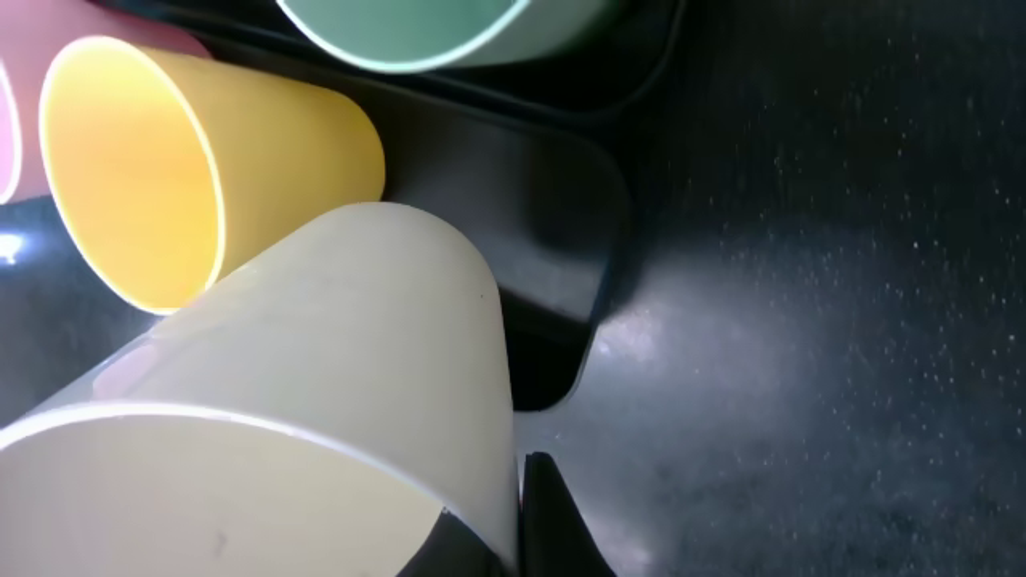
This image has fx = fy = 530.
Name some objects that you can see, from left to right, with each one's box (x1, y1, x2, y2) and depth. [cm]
yellow plastic cup: [40, 37, 385, 314], 17.3 cm
black plastic tray: [95, 0, 686, 128], 17.0 cm

